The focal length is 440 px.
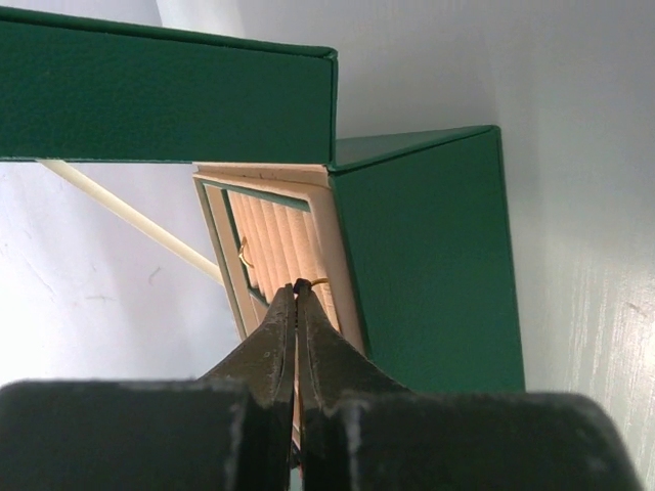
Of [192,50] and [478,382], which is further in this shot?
[478,382]

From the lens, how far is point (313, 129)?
11.3 cm

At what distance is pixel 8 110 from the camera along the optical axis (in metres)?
0.085

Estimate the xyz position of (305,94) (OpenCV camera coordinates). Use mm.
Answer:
(-6, -38, 110)

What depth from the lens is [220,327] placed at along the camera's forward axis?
2.756 feet

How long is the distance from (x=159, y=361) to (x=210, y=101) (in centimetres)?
79.9

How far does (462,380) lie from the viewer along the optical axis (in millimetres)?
148

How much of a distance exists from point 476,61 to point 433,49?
2.0 cm

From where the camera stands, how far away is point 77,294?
70.0cm

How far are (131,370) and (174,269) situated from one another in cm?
20.9

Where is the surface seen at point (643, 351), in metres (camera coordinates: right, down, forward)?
(0.080, 0.027, 0.116)

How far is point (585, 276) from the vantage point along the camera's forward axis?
124mm

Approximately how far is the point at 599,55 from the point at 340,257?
7.8 cm

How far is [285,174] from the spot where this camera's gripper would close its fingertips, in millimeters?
41

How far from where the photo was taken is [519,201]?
0.449 feet

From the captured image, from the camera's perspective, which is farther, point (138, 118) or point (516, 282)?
point (516, 282)

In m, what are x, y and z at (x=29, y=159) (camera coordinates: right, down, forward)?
(-0.063, -0.018, 0.089)

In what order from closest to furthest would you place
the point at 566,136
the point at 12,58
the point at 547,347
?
the point at 12,58
the point at 566,136
the point at 547,347

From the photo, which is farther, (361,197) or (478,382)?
(478,382)

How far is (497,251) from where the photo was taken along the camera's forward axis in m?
0.144

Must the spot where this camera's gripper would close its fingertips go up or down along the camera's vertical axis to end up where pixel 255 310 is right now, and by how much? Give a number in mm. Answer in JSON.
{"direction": "down", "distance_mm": 27}

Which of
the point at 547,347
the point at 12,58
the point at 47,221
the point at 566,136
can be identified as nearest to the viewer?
the point at 12,58

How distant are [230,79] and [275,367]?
0.066m

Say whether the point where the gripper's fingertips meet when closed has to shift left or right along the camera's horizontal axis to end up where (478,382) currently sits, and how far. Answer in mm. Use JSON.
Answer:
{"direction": "right", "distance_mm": 61}

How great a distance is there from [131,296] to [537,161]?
742 millimetres

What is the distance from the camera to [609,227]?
114mm

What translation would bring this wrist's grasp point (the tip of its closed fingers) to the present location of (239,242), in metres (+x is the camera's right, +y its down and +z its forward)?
(-0.042, -0.019, 0.113)
